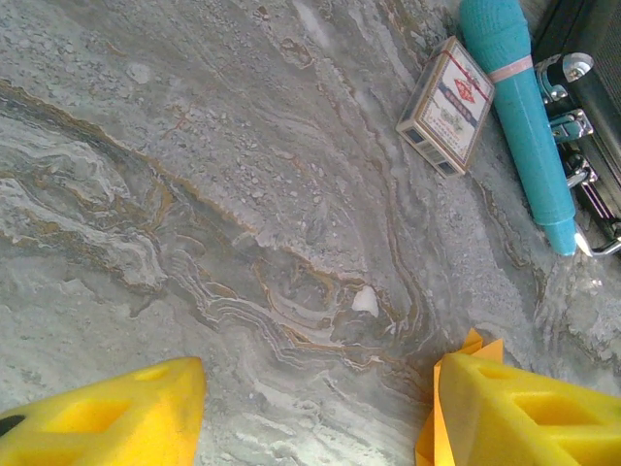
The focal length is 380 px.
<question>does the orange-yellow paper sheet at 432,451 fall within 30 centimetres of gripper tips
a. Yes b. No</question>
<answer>a</answer>
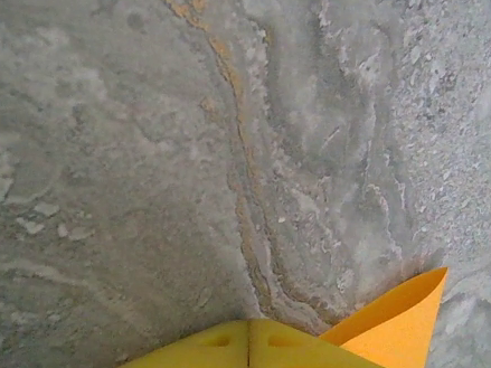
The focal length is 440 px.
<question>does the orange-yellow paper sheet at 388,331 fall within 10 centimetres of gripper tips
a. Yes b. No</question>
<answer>a</answer>
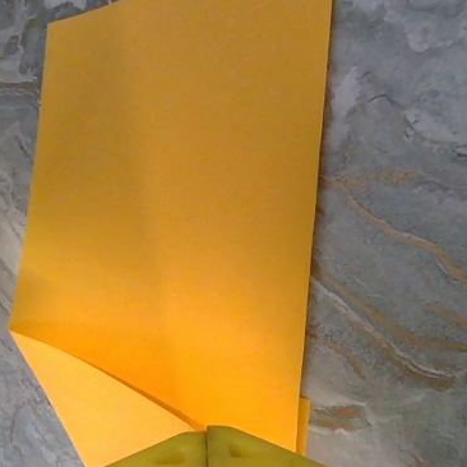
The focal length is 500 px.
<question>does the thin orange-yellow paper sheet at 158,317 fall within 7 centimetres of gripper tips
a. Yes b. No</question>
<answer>a</answer>
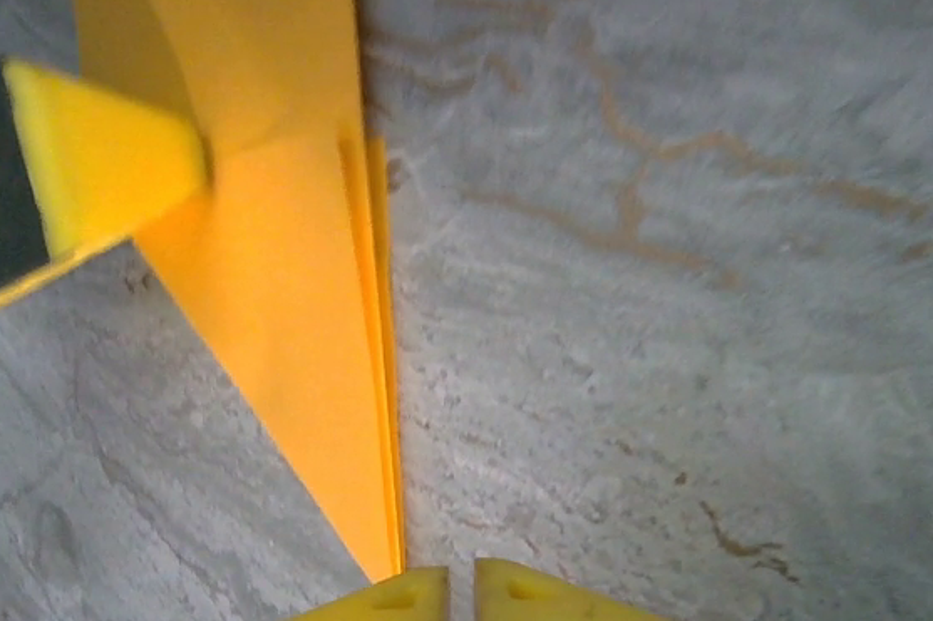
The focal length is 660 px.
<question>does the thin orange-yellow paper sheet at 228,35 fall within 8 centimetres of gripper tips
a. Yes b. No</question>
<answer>b</answer>
